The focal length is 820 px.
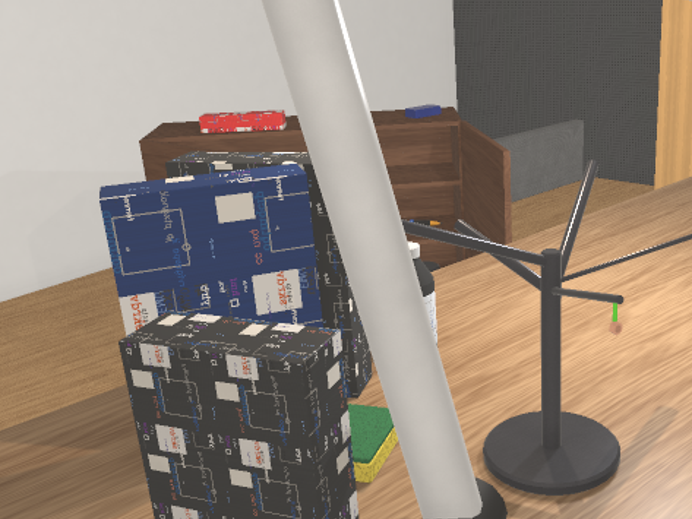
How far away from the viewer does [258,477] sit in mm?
678

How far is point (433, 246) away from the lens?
2341mm

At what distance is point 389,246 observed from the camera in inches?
19.53

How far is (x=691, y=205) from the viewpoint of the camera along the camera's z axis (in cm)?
158.8

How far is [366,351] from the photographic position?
3.301 feet

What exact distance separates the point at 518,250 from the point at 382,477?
27.4 cm

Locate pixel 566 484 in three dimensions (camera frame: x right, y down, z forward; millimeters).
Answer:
(208, 214, 755)

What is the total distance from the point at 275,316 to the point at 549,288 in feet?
0.970

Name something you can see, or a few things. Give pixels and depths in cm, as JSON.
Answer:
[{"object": "box", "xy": [246, 442], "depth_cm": 67.1}]

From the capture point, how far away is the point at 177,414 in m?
0.693

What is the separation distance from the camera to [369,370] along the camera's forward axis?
3.345 ft

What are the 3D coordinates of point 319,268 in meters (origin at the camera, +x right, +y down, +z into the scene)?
(-0.028, 0.010, 0.939)

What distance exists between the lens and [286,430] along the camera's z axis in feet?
2.126

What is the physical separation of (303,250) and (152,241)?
147mm
